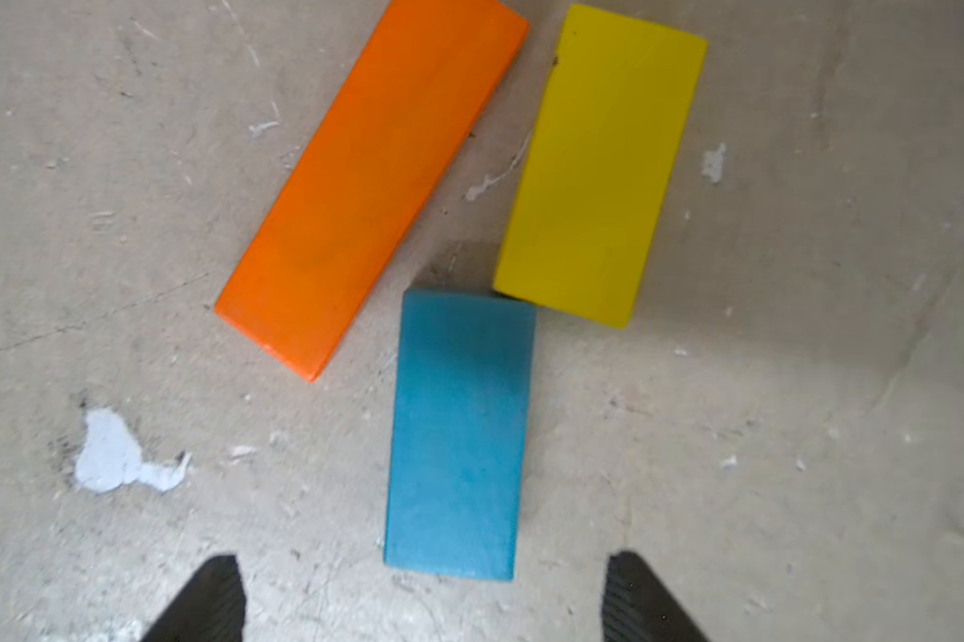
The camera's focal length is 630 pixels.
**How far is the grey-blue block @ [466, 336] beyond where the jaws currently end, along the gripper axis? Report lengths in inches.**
2.1 inches

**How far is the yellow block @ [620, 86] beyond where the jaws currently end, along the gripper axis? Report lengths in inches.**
2.7 inches

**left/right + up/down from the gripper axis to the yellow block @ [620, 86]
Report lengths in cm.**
4.2 centimeters to the right, 5.5 centimeters up

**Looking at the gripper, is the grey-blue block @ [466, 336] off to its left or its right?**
Right

